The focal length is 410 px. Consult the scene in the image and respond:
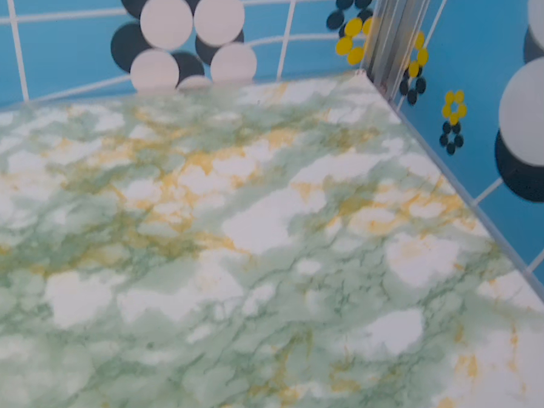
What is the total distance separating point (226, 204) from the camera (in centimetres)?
32.3

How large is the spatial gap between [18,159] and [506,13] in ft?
1.41

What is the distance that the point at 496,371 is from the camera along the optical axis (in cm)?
26.6

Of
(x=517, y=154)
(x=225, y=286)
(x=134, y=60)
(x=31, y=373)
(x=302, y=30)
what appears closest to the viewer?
(x=31, y=373)

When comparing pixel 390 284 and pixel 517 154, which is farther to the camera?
pixel 517 154

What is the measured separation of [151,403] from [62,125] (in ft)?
0.86

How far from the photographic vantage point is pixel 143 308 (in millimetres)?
254

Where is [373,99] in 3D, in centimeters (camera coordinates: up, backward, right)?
(10.0, -44.5, 9.8)

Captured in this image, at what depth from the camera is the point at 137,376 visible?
226mm

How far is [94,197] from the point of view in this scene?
0.31 meters

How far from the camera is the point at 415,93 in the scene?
49.7 centimetres

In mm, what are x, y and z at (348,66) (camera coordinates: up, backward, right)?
(156, -522, 86)

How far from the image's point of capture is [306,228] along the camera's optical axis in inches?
12.54

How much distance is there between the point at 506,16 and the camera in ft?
1.25

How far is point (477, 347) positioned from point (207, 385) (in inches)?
6.50

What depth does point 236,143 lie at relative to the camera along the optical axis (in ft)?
1.23

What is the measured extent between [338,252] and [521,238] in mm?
182

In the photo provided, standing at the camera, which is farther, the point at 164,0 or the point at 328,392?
the point at 164,0

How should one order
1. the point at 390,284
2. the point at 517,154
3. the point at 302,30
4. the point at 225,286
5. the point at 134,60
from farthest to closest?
the point at 302,30 > the point at 134,60 > the point at 517,154 > the point at 390,284 > the point at 225,286

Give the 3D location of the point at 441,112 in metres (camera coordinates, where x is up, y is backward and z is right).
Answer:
(0.089, -0.464, 0.168)

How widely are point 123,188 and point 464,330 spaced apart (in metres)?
0.26

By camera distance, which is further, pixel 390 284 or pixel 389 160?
pixel 389 160

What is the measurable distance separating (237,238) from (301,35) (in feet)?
0.89
